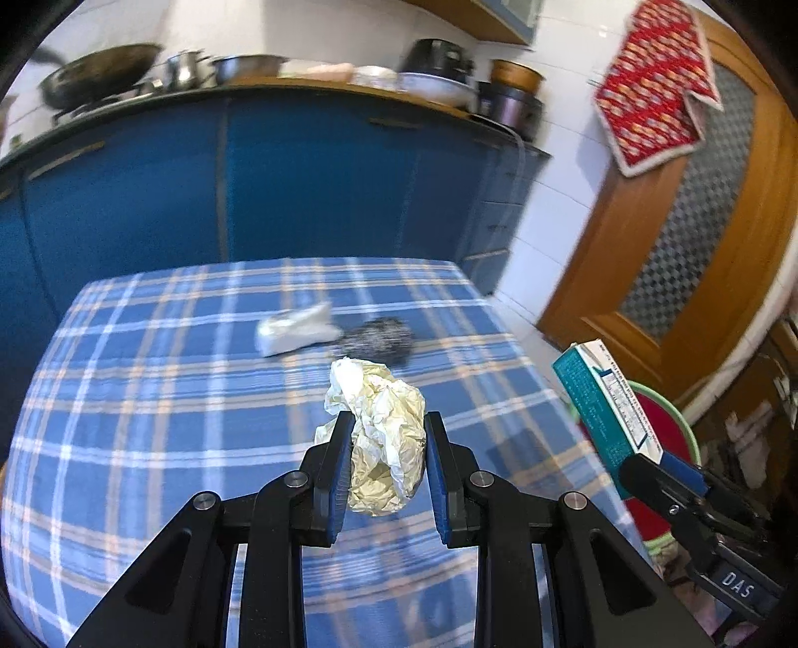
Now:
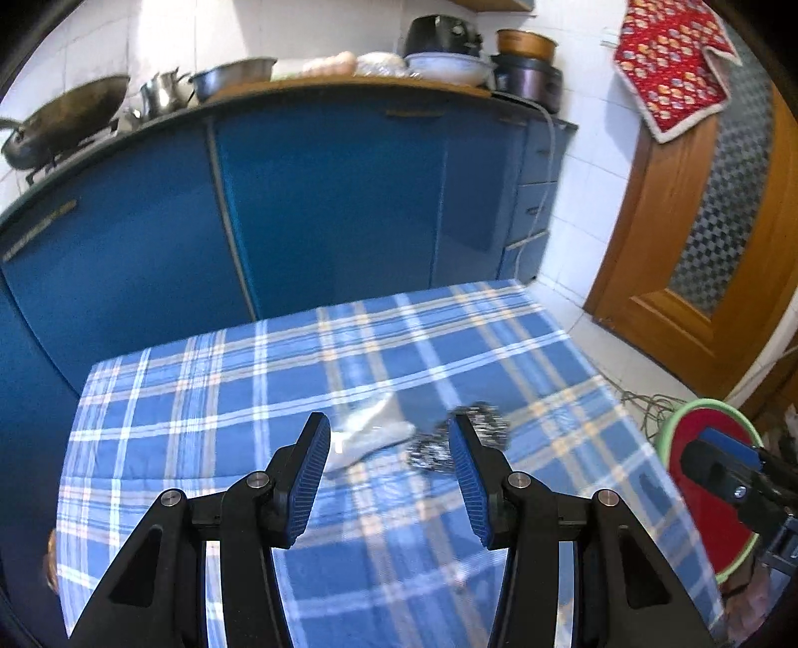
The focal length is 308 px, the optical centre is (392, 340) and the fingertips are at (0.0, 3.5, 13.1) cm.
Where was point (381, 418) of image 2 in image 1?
[313, 319]
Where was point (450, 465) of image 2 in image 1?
[361, 352]
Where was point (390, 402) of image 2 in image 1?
[325, 308]
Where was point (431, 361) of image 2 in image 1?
[365, 300]
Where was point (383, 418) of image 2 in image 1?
[315, 320]
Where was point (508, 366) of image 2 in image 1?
[428, 314]
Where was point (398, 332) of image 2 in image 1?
[344, 280]
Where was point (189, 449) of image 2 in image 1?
[163, 339]
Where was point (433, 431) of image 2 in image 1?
[353, 329]
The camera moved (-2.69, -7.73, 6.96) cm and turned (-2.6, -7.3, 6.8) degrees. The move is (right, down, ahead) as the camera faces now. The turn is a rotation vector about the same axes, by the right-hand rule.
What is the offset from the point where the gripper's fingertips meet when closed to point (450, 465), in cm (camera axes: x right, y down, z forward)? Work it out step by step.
In image 1: (361, 352)
Lens distortion: small
Corrected for the turn = (361, 352) rotated by (2.6, 7.3, -6.8) degrees = (401, 339)
Disparity in y = 339 - 465 = -126 px
Pixels from centre = 339 - 340 = -1 px
Depth = (focal length * move down - pixels from centre * move ahead) / disparity = (308 * (-7.73) - (-1) * 6.96) / (-126) = (-2380.84 - (-6.96)) / (-126) = -2373.88 / (-126) = 18.8 cm
Right of the camera ~ 3.8 cm
Down from the camera ~ 8.2 cm
Offset = (right, down, depth) - fingertips = (3.8, 8.2, 18.8) - (0.0, 3.5, 13.1) = (3.8, 4.7, 5.7) cm
Would the fingertips close on that exact spot? no
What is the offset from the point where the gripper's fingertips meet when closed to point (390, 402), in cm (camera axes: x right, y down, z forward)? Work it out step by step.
In image 1: (325, 308)
Lens distortion: small
Corrected for the turn = (325, 308) rotated by (2.6, 7.3, -6.8) degrees = (361, 300)
Disparity in y = 300 - 402 = -102 px
Pixels from centre = 300 - 340 = -40 px
Depth = (focal length * move down - pixels from centre * move ahead) / disparity = (308 * (-7.73) - (-40) * 6.96) / (-102) = (-2380.84 - (-278.4)) / (-102) = -2102.44 / (-102) = 20.6 cm
Right of the camera = (x - centre x) * depth / focal length = (390 - 392) * 20.6 / 308 = -0.1 cm
Down from the camera = (y - centre y) * depth / focal length = (402 - 340) * 20.6 / 308 = 4.1 cm
Offset = (right, down, depth) - fingertips = (-0.1, 4.1, 20.6) - (0.0, 3.5, 13.1) = (-0.1, 0.6, 7.5) cm
Would the fingertips close on that exact spot? no
